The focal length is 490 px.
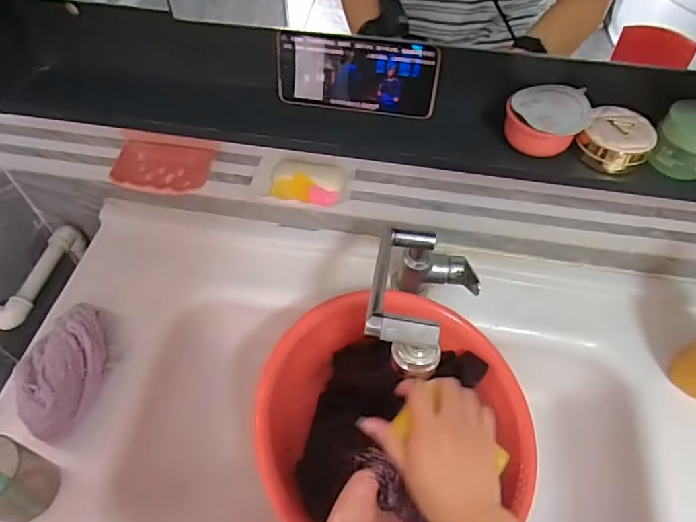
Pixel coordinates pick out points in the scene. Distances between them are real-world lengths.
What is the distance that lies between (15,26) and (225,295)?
1.386 feet

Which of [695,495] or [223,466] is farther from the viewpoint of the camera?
[223,466]

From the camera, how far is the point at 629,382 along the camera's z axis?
697mm

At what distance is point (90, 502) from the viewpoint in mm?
624

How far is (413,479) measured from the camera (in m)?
0.43

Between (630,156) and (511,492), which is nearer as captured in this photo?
(630,156)

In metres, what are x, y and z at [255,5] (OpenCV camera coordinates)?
(-0.389, -1.075, 2.080)

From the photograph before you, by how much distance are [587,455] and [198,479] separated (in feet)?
1.85

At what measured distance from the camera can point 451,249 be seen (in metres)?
0.77

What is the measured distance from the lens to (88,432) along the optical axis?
2.111ft

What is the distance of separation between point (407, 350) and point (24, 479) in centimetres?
48.2

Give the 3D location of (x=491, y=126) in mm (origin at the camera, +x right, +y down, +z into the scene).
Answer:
(159, -149, 538)

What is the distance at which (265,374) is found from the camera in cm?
60.4

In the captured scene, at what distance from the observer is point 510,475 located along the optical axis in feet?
2.10

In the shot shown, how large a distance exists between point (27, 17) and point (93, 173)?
0.29 metres

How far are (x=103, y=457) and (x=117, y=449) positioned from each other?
18mm

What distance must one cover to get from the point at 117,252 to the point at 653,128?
0.74m

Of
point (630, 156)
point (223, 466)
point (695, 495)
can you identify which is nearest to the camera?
point (630, 156)

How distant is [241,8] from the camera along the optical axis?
1959mm

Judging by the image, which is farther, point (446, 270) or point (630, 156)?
point (446, 270)

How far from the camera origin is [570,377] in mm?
738

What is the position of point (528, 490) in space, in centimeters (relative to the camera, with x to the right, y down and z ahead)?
(23.4, 29.7, 62.8)

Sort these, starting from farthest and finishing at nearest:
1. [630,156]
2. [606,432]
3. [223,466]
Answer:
1. [223,466]
2. [606,432]
3. [630,156]
